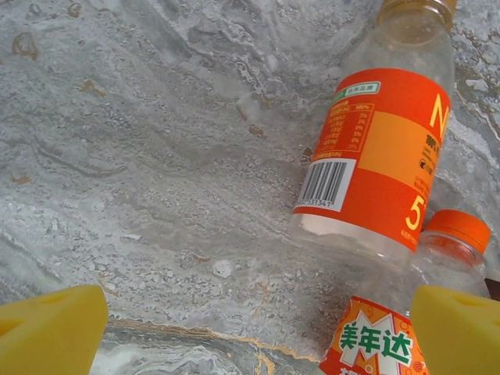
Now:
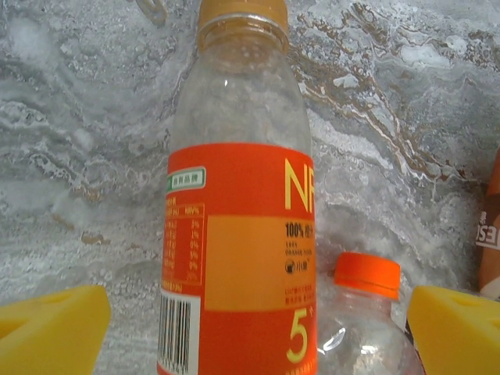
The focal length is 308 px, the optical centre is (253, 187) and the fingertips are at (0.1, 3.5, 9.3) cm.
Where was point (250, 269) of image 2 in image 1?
[397, 151]
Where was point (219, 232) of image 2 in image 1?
[381, 122]
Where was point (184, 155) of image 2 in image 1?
[363, 74]
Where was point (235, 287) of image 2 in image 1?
[384, 159]
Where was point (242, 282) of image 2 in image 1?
[390, 157]
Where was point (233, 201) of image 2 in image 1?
[396, 106]
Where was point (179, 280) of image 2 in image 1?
[339, 149]
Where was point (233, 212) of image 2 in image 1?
[395, 113]
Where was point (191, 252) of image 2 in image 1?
[355, 132]
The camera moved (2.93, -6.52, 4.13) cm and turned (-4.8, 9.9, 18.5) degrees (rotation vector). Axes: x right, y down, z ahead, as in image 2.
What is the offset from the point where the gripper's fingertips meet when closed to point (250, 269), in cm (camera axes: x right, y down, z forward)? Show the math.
Same point in image 1: (397, 151)
Lens distortion: small
Without the rotation = (397, 151) rotated by (4.8, -9.9, -18.5) degrees = (318, 94)
Parallax in y = 94 − 269 = -175 px
Pixels from centre = 94 − 187 = -93 px
Depth = (focal length × move down − pixels from centre × move ahead) / parallax = (308 × (-6.52) − (-93) × 4.13) / (-175) = (-2008.16 − (-384.09)) / (-175) = -1624.07 / (-175) = 9.3 cm
Right of the camera = (x − centre x) × depth / focal length = (250 − 253) × 9.3 / 308 = -0.1 cm
Down from the camera = (y − centre y) × depth / focal length = (269 − 187) × 9.3 / 308 = 2.5 cm
Offset = (right, down, depth) − fingertips = (-0.1, 2.5, 9.3) − (0.1, 3.5, 9.3) = (-0.2, -1.0, 0.0) cm
Between the fingers? yes
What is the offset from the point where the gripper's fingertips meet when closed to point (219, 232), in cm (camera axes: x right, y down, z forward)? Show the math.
Same point in image 1: (381, 122)
Lens distortion: small
Without the rotation = (381, 122) rotated by (4.8, -9.9, -18.5) degrees = (295, 70)
Parallax in y = 70 − 232 = -162 px
Pixels from centre = 70 − 187 = -117 px
Depth = (focal length × move down − pixels from centre × move ahead) / parallax = (308 × (-6.52) − (-117) × 4.13) / (-162) = (-2008.16 − (-483.21)) / (-162) = -1524.95 / (-162) = 9.4 cm
Right of the camera = (x − centre x) × depth / focal length = (219 − 253) × 9.4 / 308 = -1.0 cm
Down from the camera = (y − centre y) × depth / focal length = (232 − 187) × 9.4 / 308 = 1.4 cm
Offset = (right, down, depth) − fingertips = (-1.0, 1.4, 9.4) − (0.1, 3.5, 9.3) = (-1.1, -2.1, 0.1) cm
Between the fingers? no
